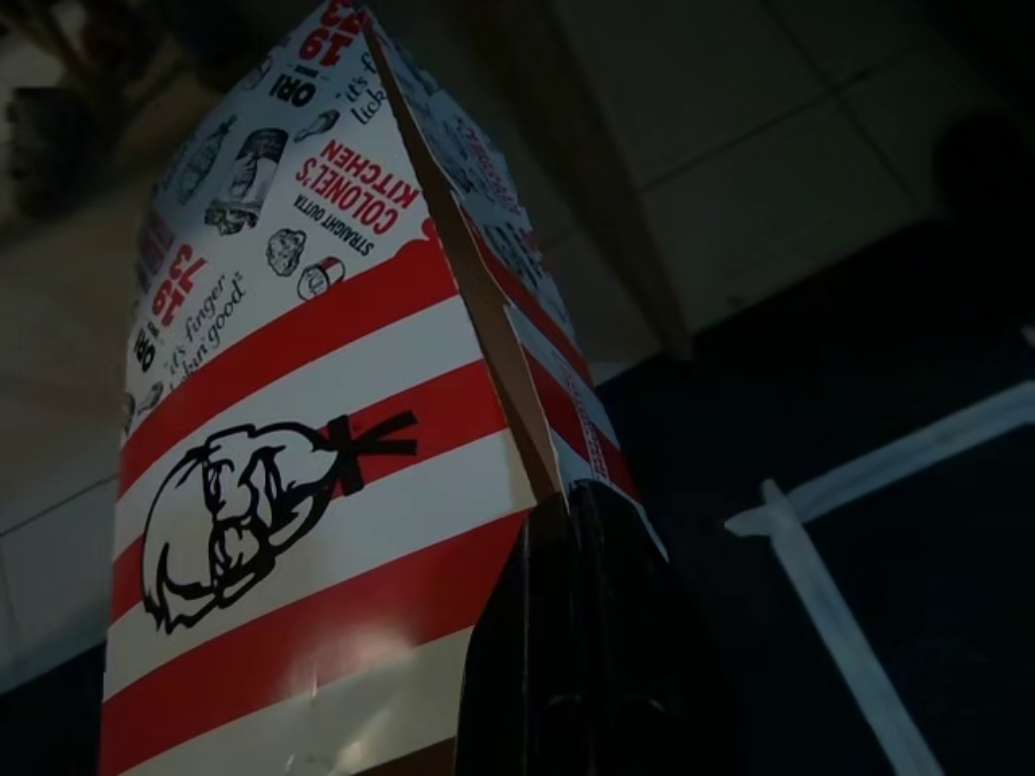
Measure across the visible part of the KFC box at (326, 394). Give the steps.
Physical size ≈ 12.7 cm
Edges: (127, 381), (604, 414)
Size in the image = √((604 − 127)² + (414 − 381)²) = 478 px
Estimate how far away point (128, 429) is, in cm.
16.7
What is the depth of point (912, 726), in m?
0.51
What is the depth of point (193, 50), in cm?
83.7
